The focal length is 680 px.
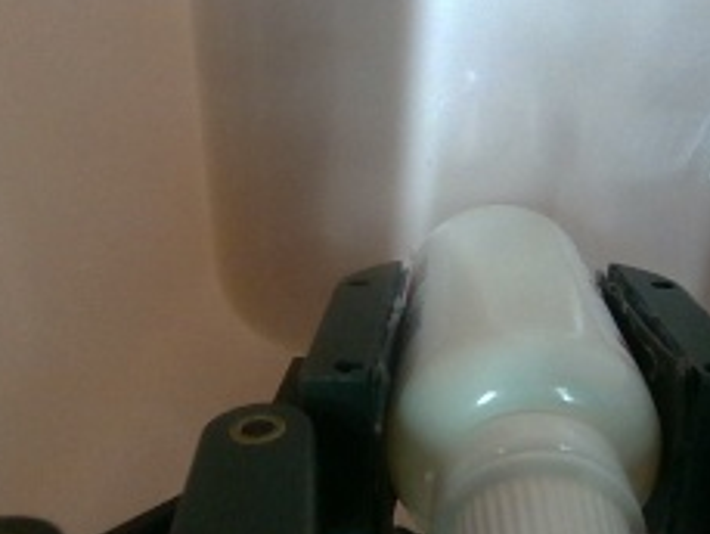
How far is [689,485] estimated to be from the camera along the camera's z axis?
71mm

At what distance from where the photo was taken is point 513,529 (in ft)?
0.195

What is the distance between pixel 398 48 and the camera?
11.7cm

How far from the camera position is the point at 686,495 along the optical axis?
0.072 m

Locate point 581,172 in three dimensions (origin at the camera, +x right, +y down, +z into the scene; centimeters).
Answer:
(4.2, -1.7, 12.0)

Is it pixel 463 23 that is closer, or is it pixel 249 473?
pixel 249 473

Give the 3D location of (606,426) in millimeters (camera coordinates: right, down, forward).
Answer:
(28, 18, 71)

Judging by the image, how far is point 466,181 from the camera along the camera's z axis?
0.370ft

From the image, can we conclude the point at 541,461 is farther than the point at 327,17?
No

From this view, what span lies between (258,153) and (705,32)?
81mm

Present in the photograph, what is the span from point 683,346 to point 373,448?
38 mm

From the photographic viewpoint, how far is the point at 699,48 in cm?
10.7

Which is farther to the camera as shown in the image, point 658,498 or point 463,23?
point 463,23

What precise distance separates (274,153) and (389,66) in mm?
28

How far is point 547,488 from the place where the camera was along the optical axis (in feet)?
0.203

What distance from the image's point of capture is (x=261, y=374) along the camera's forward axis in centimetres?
15.6

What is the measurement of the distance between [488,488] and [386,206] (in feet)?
0.222

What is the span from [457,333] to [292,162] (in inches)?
2.55

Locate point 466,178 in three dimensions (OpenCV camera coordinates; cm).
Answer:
(1.9, -1.5, 11.3)

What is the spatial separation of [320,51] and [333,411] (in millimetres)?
69

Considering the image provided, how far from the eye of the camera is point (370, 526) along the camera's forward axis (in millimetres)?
78
